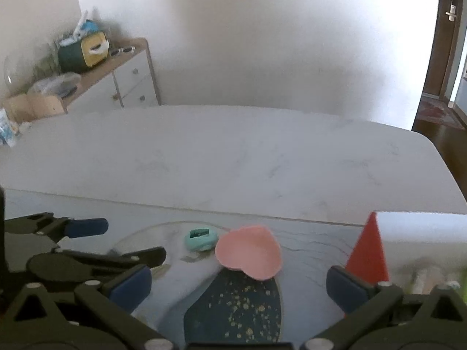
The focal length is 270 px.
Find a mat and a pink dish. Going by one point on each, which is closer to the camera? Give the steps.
Mat: at (238, 305), depth ~ 25.3 cm
Pink dish: at (248, 252), depth ~ 27.9 cm
Comparison: 25.3 < 27.9
Answer: mat
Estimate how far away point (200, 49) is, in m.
0.982
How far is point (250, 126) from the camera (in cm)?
45.2
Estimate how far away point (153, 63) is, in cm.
104.1
